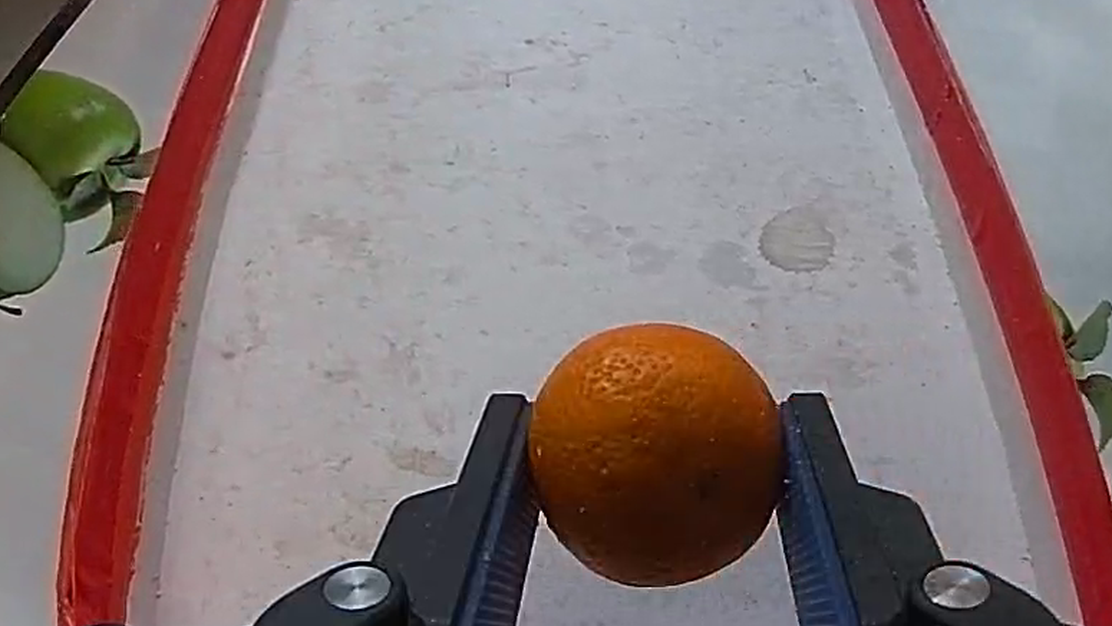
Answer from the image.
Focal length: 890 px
### What width must the gripper clear to close on the orange at (653,431)? (Unit: centimetres) Number only.
3.2

### The tray at (510,88) — depth? (Unit: centimetres) Number only.
25.5

